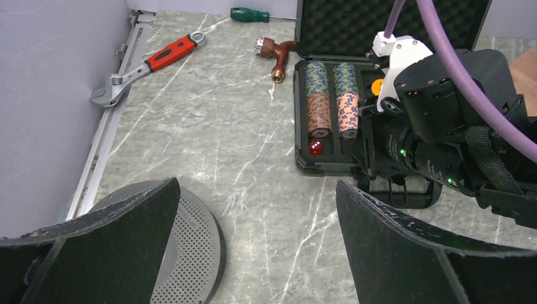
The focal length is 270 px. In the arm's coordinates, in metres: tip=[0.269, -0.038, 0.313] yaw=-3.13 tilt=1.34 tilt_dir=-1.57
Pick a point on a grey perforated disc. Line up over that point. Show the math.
Grey perforated disc: at (190, 272)
Where the gripper would land: (251, 251)
Offset right in the picture ≈ -0.075 m
Offset up in the picture ≈ -0.034 m
Picture right, in the arm's axes = (cos(yaw), sin(yaw)) = (cos(-3.13), sin(-3.13)) = (-1.000, -0.012)
Picture up, in the arm's axes = (-sin(yaw), cos(yaw)) = (0.012, -1.000)
Move = offset right × picture right + offset up × picture up = -0.075 × (-1.000, -0.012) + (-0.034) × (0.012, -1.000) = (0.075, 0.035) m
Goal = tip + move = (0.269, -0.038) + (0.075, 0.035) = (0.344, -0.003) m
Distance to move = √(0.075² + 0.035²) = 0.083 m
Lined up before the move (within 0.02 m)? 0.083 ≥ 0.02, so no
